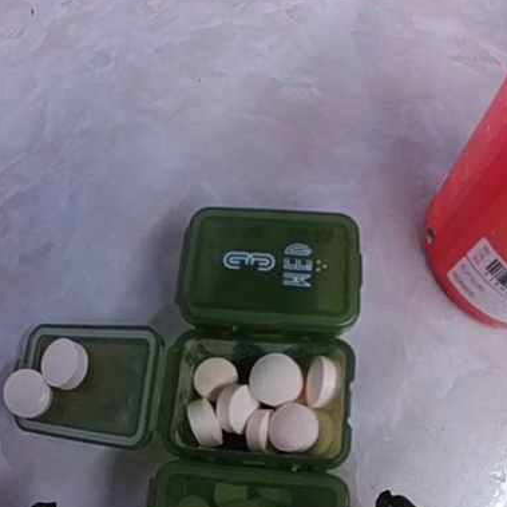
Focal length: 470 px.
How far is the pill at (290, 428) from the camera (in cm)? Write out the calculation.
Real size ≈ 1.1 cm
Endpoints: (269, 428), (319, 428)
Size in the image = 319 - 269 = 50 px
Depth = focal length × real size / size in the image = 470 × 1.1 / 50 = 10.3 cm
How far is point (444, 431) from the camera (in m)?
0.113
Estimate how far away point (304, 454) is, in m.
0.097
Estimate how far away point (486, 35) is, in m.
0.163
